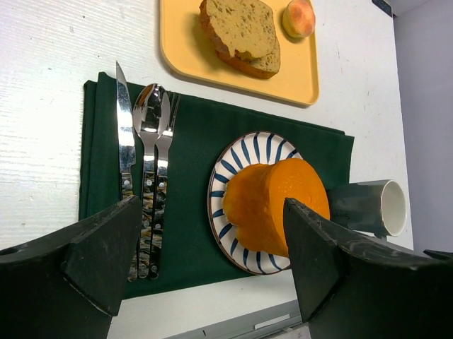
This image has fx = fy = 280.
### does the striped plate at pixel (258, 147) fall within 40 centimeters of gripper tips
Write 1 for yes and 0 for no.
1

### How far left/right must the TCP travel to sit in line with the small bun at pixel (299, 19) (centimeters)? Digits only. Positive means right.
13.4

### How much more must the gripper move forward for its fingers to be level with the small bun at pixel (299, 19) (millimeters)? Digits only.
411

